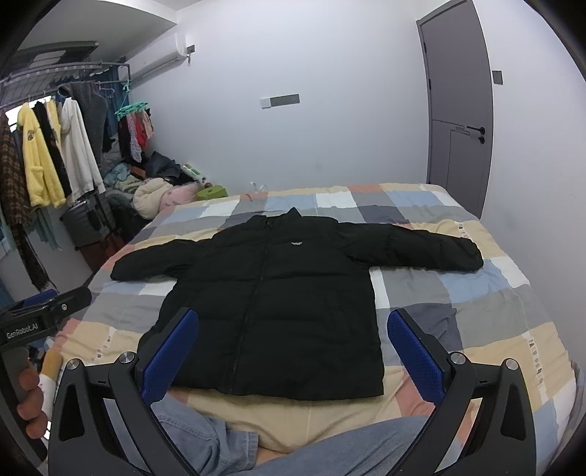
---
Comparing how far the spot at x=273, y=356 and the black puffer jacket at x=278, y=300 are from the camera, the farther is the black puffer jacket at x=278, y=300.
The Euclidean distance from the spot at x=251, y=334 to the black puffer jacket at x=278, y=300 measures 11.1cm.
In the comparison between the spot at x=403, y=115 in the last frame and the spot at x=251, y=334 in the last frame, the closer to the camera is the spot at x=251, y=334 in the last frame.
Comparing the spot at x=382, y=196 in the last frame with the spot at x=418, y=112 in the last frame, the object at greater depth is the spot at x=418, y=112 in the last frame.
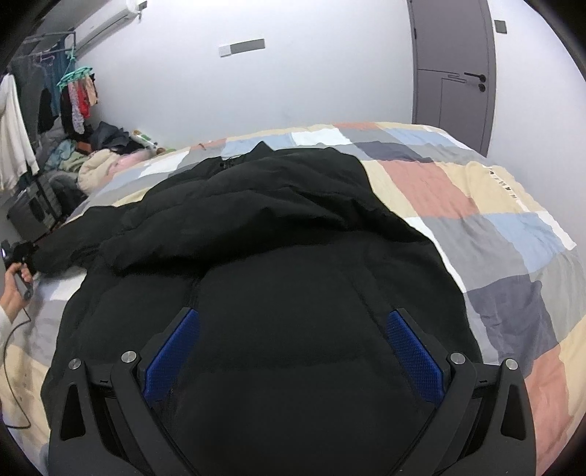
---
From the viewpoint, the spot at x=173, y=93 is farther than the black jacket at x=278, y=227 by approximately 107.6cm.
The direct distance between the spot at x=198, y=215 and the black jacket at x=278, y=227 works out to 10.4cm.
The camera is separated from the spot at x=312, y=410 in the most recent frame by 13.5cm.
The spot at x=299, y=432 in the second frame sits 12.2cm from the camera.
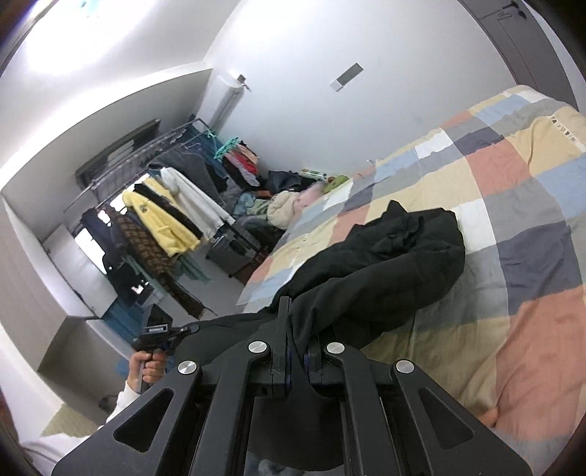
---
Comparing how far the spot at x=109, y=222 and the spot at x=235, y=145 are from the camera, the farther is the spot at x=235, y=145.
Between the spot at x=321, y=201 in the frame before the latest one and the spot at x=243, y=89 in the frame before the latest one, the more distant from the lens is the spot at x=243, y=89 in the frame before the latest one.
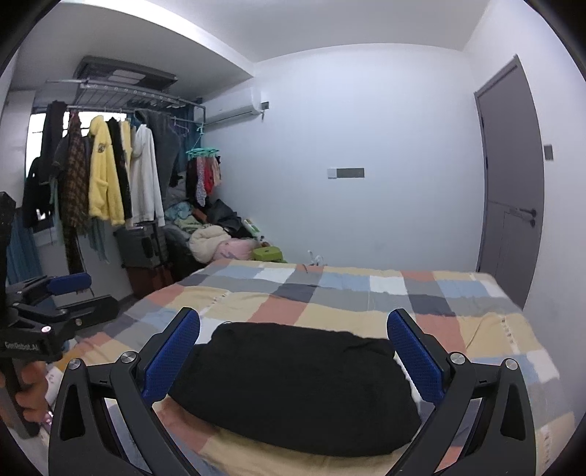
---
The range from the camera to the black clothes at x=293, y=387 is 35.7cm.
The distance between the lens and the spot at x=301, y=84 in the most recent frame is 188.2cm.
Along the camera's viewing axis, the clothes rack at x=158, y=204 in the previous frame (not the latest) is 142.0cm out.
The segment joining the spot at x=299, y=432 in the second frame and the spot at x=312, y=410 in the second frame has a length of 2.0cm.
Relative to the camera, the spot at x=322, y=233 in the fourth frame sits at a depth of 221.7cm.
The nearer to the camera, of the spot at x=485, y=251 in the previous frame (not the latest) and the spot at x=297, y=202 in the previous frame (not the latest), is the spot at x=485, y=251 in the previous frame (not the latest).
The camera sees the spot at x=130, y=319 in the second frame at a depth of 20.8cm.
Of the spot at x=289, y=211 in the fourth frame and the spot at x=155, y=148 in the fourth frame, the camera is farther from the spot at x=289, y=211 in the fourth frame.
